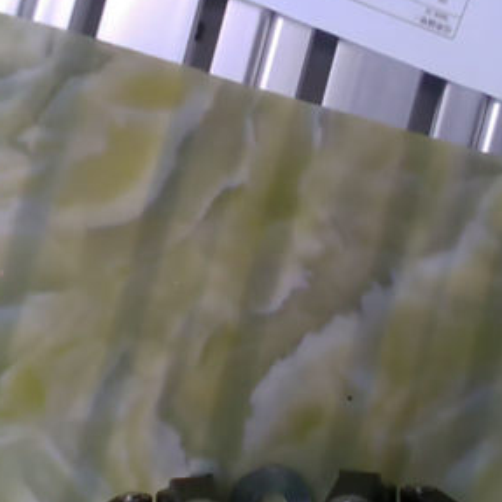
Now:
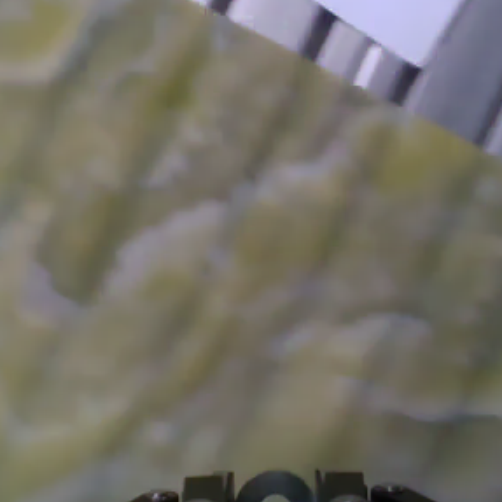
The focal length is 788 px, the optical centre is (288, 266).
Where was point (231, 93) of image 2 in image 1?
[342, 188]
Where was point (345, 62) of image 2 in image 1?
[463, 128]
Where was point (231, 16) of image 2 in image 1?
[326, 104]
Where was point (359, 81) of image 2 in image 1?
[484, 146]
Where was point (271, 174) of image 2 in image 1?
[404, 270]
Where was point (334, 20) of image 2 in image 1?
[443, 84]
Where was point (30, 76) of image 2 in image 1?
[119, 213]
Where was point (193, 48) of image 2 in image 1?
[291, 146]
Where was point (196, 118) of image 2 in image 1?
[308, 223]
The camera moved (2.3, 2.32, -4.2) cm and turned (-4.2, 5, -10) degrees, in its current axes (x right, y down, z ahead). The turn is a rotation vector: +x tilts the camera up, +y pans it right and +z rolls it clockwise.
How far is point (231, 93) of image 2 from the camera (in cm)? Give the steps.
In image 1: (342, 188)
Lens distortion: small
Corrected for the turn = (342, 188) rotated by (4.2, -5, 10) degrees = (292, 134)
Shift in x = 292 - 231 = 61 px
Pixels from centre = 292 - 288 = 4 px
Depth = (focal length * move right - pixels from centre * move ahead) / shift = (788 * 2.3 - 4 * (-4.2)) / 61 = (1812.4 - (-16.8)) / 61 = 1829.2 / 61 = 30.0 cm
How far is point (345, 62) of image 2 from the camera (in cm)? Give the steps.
In image 1: (463, 128)
Lens distortion: small
Corrected for the turn = (463, 128) rotated by (4.2, -5, 10) degrees = (420, 97)
Shift in x = 420 - 345 = 75 px
Pixels from centre = 420 - 288 = 132 px
Depth = (focal length * move right - pixels from centre * move ahead) / shift = (788 * 2.3 - 132 * (-4.2)) / 75 = (1812.4 - (-554.4)) / 75 = 2366.8 / 75 = 31.6 cm
